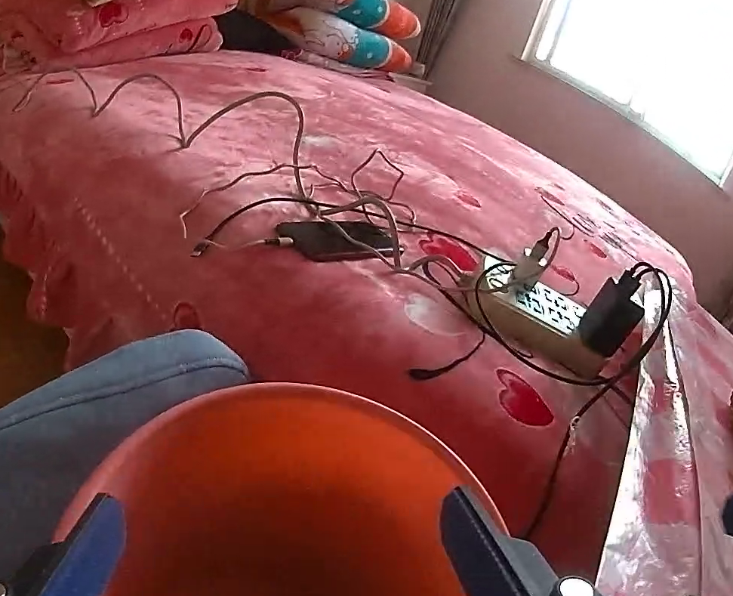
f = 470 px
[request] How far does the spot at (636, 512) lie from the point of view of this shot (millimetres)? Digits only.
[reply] 188
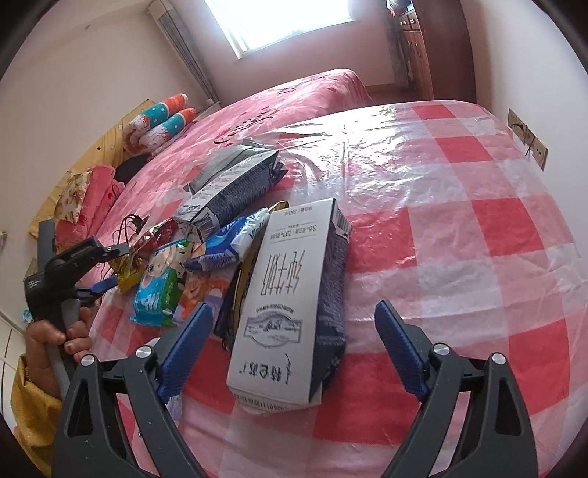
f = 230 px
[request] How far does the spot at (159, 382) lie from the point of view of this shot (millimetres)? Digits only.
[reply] 56
